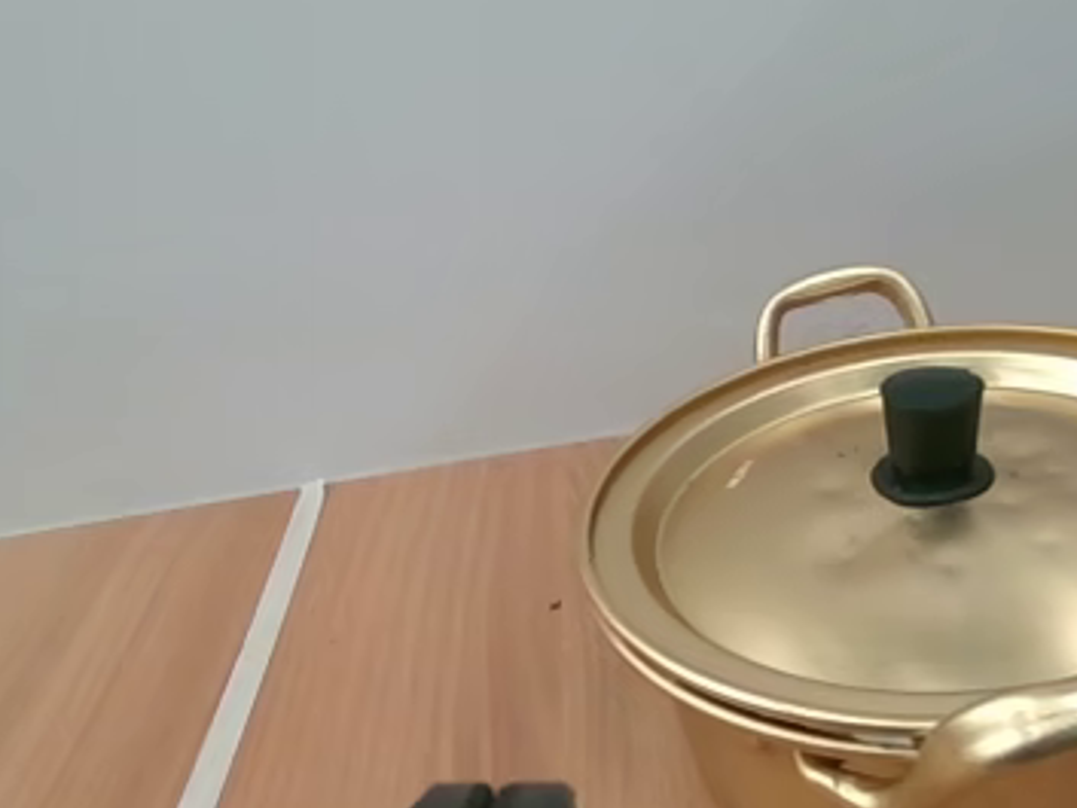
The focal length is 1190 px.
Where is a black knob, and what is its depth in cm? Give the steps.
Position in the image: (935, 434)
Edges: (932, 367), (932, 507)
Size in the image = 507 - 367 = 140 px
Physical size ≈ 3.2 cm
Distance from the camera = focal length * physical size / size in the image = 1190 * 3.2 / 140 = 27.2 cm
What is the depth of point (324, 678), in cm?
38.4
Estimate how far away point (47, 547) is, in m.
0.50
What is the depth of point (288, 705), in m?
0.37
